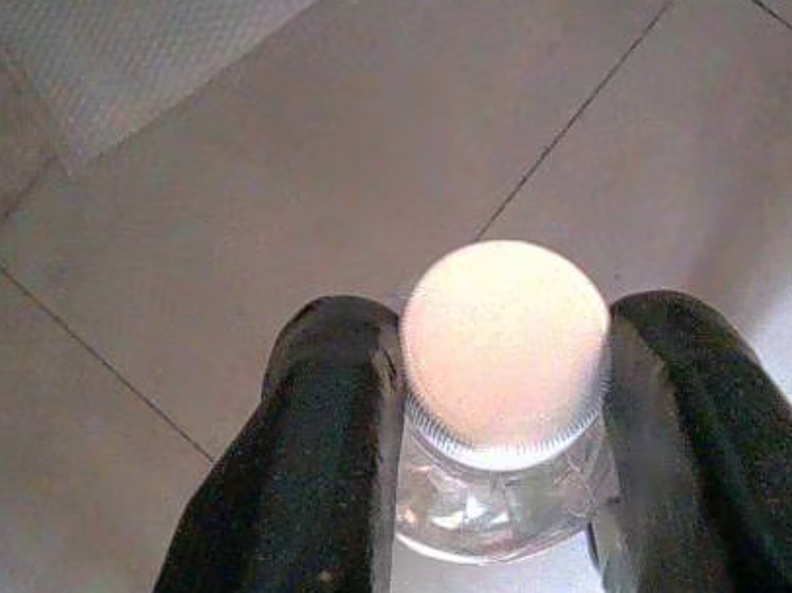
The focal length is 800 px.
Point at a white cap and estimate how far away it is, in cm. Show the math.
Location: (506, 322)
Edges: (504, 242), (504, 469)
Size in the image = 469 − 242 = 227 px
Actual size ≈ 2.8 cm
Distance = focal length × actual size ÷ size in the image = 800 × 2.8 ÷ 227 = 9.9 cm
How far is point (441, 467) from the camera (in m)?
0.104
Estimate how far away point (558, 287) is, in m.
0.098
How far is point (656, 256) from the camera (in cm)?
63.3
